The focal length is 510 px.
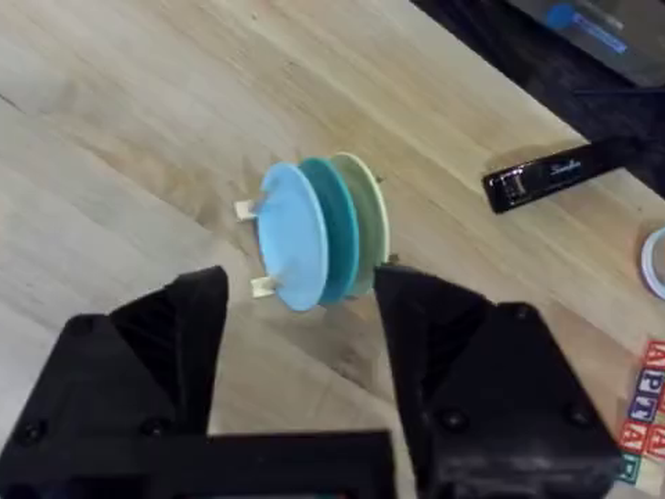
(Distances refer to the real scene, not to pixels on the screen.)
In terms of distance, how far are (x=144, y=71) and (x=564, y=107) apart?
5.218 feet

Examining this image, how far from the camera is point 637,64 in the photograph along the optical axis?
170.0cm

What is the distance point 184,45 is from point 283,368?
0.300 metres

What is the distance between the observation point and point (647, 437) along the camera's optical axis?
0.519 metres

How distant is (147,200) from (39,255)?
0.310 ft

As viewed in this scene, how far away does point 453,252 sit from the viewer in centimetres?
50.9

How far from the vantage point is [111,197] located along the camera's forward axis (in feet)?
1.346

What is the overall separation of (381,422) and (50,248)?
1.048ft

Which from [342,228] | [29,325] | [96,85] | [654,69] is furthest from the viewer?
[654,69]

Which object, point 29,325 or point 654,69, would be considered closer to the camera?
point 29,325

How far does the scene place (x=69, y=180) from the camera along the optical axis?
40.1 cm

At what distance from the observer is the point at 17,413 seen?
37.2 cm

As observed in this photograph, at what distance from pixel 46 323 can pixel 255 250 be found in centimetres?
17.7

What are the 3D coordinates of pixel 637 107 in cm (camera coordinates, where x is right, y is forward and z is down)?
(103.4, 178.7, -48.4)

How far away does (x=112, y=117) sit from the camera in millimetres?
417

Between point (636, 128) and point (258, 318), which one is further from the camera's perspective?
point (636, 128)

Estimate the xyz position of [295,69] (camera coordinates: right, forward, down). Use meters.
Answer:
(-0.035, 0.476, -0.170)

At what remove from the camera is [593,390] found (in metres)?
0.543

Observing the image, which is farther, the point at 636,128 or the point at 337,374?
the point at 636,128

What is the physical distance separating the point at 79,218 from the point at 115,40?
0.519ft

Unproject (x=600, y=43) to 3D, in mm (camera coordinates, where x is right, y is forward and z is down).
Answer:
(851, 1665, -658)

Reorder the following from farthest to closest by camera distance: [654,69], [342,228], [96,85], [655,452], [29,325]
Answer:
[654,69]
[655,452]
[96,85]
[29,325]
[342,228]

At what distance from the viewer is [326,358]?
0.454 m
